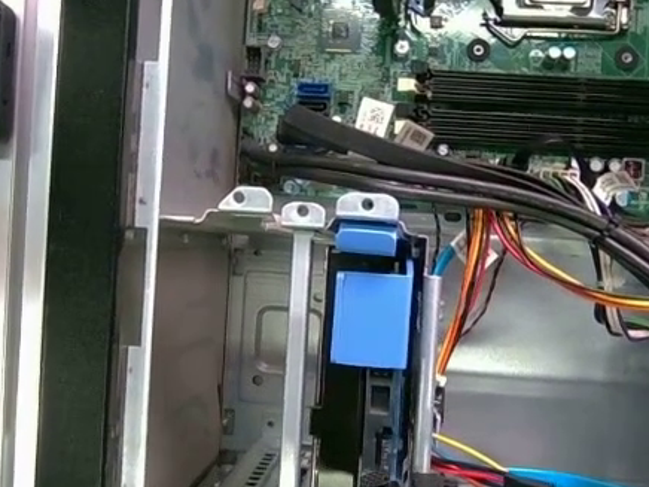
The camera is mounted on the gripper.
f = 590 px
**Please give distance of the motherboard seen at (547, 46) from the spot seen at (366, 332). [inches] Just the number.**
8.2

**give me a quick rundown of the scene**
It's the inside of an opened desktop computer case seen from above. A green circuit board runs along the top, with a metal drive bay holding a blue-latched carrier below it. Black cables cross the middle, and loose coloured wires run over the bare metal on the right.

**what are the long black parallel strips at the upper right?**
Memory (RAM) slots

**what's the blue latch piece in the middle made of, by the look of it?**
Plastic

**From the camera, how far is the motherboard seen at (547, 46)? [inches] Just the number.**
11.6

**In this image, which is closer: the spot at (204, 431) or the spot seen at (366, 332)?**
spot seen at (366, 332)

